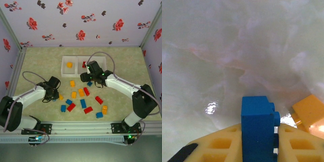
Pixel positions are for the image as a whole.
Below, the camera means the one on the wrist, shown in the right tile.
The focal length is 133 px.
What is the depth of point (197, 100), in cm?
10.6
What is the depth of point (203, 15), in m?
0.092
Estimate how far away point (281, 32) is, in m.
0.096
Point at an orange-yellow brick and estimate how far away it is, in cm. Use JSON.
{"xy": [319, 122], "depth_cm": 8.2}
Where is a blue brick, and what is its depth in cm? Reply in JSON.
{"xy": [257, 125], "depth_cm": 7.6}
